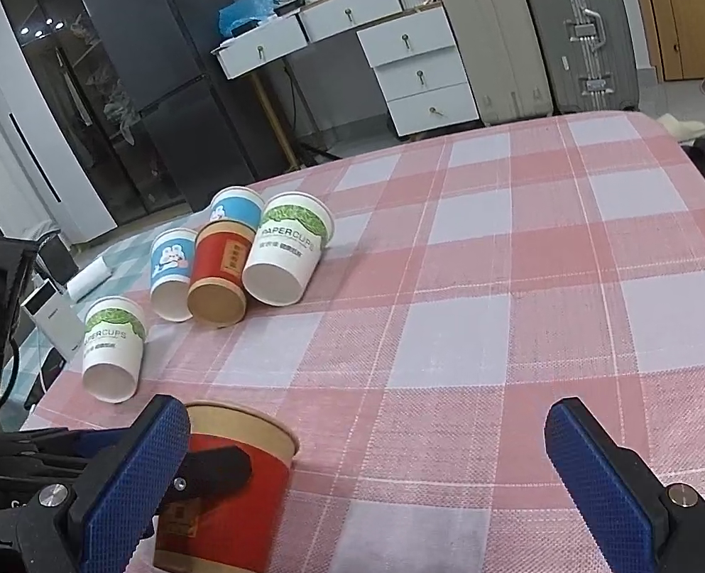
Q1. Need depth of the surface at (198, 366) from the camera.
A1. Depth: 0.38 m.

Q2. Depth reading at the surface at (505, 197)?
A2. Approximately 0.40 m.

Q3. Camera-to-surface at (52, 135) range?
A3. Roughly 2.83 m from the viewpoint.

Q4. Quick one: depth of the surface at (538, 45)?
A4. Looks like 1.49 m.

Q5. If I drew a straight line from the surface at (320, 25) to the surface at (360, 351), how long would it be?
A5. 1.87 m or so.

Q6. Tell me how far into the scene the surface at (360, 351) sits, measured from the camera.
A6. That's 0.32 m.

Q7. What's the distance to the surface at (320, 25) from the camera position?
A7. It's roughly 1.72 m from the lens.

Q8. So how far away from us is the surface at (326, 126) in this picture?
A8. The surface at (326, 126) sits about 2.50 m away.

